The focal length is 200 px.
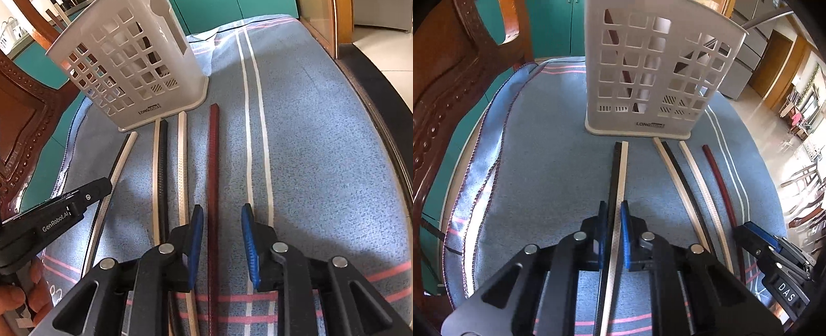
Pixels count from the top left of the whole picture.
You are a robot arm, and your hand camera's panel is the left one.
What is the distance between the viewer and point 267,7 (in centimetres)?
103.3

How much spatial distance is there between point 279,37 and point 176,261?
0.27 metres

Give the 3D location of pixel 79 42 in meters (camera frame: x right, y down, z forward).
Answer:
(-0.130, -0.121, 0.136)

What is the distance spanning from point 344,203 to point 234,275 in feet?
0.26

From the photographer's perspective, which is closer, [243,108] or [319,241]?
[319,241]

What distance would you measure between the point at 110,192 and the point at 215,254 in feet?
0.42

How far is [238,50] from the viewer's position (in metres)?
0.23

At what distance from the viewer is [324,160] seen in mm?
112

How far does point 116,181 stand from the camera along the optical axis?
0.20m

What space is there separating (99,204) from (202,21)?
152.1 cm

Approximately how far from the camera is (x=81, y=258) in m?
0.17

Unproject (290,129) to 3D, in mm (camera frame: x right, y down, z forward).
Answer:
(63, -29, 139)

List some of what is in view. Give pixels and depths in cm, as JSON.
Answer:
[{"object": "dark red chopstick", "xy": [213, 158], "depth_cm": 15.6}, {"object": "white plastic basket", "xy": [130, 57], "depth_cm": 15.9}]

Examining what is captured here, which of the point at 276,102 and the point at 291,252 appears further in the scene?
the point at 276,102

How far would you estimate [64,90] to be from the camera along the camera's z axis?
0.27m

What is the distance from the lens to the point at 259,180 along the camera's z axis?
0.432 ft

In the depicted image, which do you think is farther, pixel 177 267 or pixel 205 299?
pixel 205 299

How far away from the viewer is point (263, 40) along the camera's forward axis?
0.703 feet
